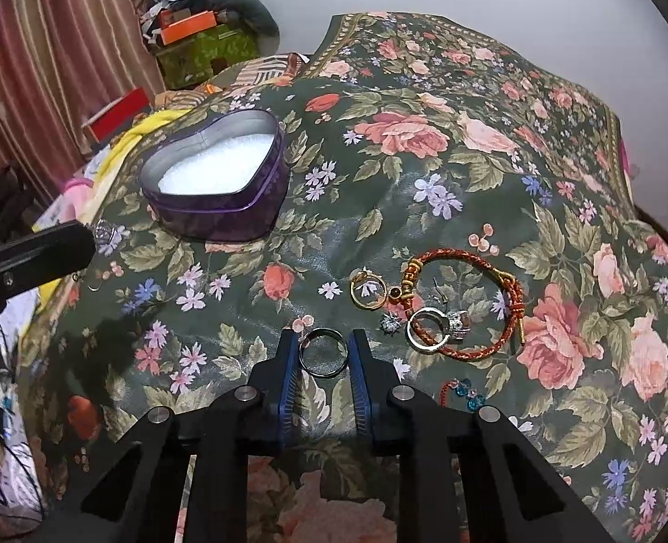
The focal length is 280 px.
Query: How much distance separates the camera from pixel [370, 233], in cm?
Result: Estimated at 14.5 centimeters.
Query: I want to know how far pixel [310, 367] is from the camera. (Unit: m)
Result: I'd say 0.114 meters.
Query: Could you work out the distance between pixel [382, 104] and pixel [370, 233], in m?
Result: ~0.115 meters
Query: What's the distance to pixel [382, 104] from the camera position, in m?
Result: 0.186 meters from the camera.
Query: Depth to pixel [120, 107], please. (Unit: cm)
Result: 70.2 centimeters from the camera.
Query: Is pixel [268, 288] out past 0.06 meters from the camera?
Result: yes
